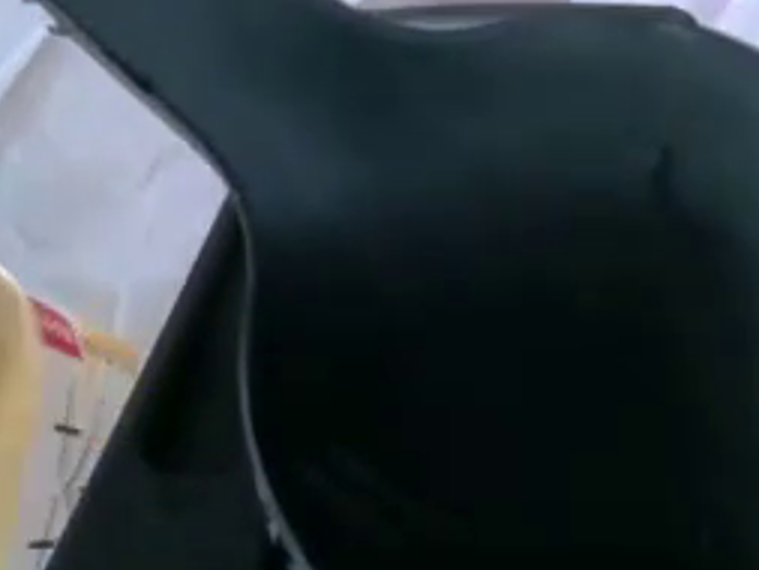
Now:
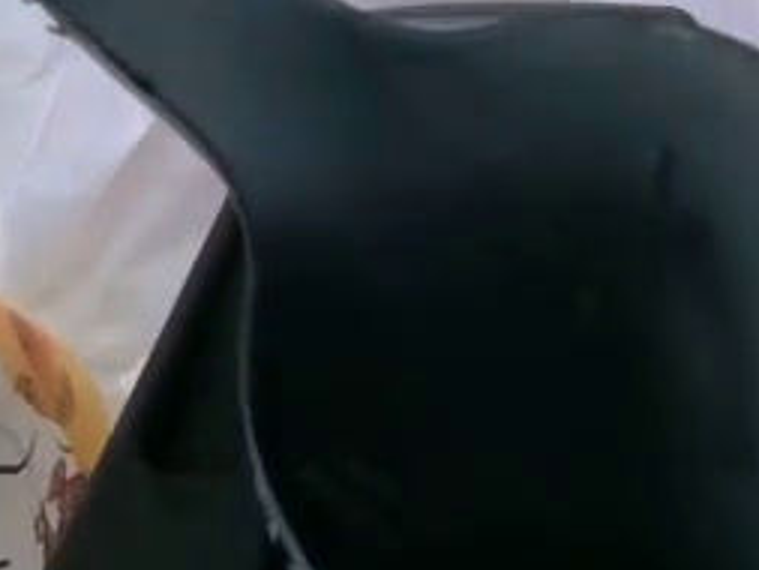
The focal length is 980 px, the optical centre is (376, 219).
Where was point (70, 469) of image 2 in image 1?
hidden
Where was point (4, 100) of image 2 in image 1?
[119, 206]
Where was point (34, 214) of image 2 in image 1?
[146, 292]
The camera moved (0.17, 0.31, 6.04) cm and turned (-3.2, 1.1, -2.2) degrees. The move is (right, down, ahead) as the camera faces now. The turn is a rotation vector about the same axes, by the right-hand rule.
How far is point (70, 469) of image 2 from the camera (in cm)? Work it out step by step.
Match in image 1: hidden, so can't triangulate
Depth: about 14.2 cm
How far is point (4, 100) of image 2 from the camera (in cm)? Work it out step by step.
Match in image 1: (119, 206)
Lens distortion: small
With the camera's turn undone = (119, 206) rotated by (3.2, -1.1, 2.2) degrees = (100, 141)
Disparity in x = 100 - 4 = 96 px
Pixels from centre = 100 - 376 = -276 px
Depth = (focal length * move right - pixels from centre * move ahead) / disparity = (980 * 0.17 - (-276) * 6.04) / 96 = (166.6 - (-1667.04)) / 96 = 1833.64 / 96 = 19.1 cm
